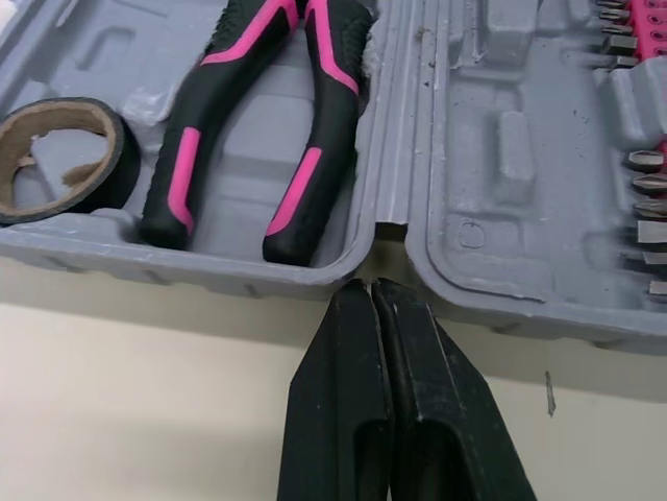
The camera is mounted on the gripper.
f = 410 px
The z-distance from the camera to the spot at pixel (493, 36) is 13.0 cm.
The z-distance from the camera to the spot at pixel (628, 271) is 10.6 cm.
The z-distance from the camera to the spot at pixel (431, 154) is 10.6 cm.
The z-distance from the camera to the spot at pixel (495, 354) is 10.3 cm.
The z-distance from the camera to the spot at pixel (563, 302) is 8.7 cm.
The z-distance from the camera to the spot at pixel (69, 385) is 10.0 cm.
